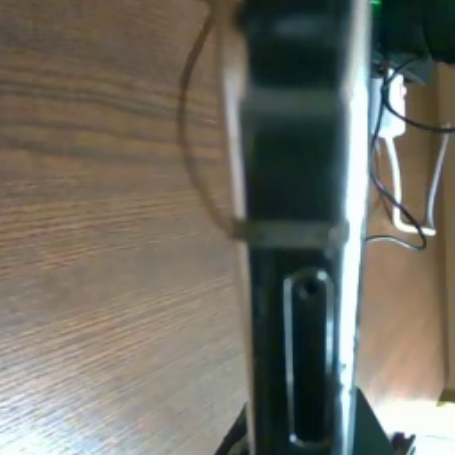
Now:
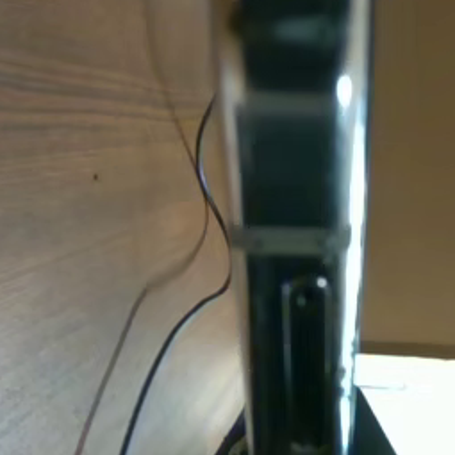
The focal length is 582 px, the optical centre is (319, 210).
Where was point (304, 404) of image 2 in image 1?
on the gripper
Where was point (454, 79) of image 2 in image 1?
out of view
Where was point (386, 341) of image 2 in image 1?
out of view
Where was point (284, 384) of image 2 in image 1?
on the gripper
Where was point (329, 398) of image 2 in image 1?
on the gripper
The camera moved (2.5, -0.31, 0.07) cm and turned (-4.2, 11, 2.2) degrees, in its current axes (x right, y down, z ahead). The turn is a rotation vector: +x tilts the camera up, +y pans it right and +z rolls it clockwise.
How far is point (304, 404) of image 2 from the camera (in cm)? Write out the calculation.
Same point in image 1: it moves with the camera, so can't triangulate
Estimated depth ~ 5.8 cm
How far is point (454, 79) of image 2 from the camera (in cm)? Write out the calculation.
Same point in image 1: out of view, so can't triangulate
Estimated depth ~ 88.5 cm
